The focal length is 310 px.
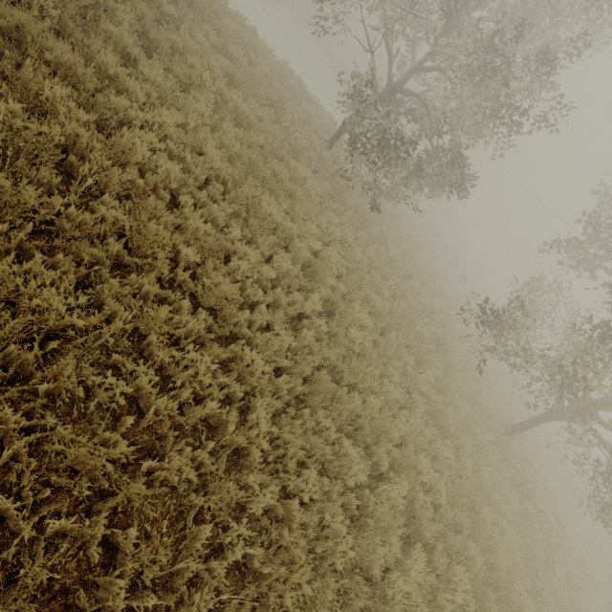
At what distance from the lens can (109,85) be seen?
5.55 metres

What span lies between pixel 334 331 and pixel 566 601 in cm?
1058

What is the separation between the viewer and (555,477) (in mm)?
17391

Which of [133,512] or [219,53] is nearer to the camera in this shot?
[133,512]

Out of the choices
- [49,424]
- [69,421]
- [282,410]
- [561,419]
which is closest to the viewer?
[49,424]

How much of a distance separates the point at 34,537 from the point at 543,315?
19101 mm

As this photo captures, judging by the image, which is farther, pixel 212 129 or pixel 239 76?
pixel 239 76

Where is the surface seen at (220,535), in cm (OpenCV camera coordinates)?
(-99, 265, 353)

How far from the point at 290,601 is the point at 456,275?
32.1 meters

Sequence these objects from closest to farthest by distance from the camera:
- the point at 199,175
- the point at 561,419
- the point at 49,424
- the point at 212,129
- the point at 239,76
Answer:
the point at 49,424 < the point at 199,175 < the point at 212,129 < the point at 239,76 < the point at 561,419

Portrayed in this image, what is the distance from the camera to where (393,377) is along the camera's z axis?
8.19m

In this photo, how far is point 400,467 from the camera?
248 inches

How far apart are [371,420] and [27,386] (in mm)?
5354

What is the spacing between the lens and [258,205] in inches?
277

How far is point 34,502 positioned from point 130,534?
2.76 ft

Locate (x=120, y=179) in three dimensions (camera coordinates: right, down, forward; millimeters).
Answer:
(-2937, -2001, 4832)

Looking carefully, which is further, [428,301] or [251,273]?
[428,301]

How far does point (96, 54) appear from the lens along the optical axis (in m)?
5.61

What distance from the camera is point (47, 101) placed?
14.2ft

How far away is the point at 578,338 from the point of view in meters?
13.3

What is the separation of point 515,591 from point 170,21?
17870 millimetres

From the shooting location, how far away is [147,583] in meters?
2.68
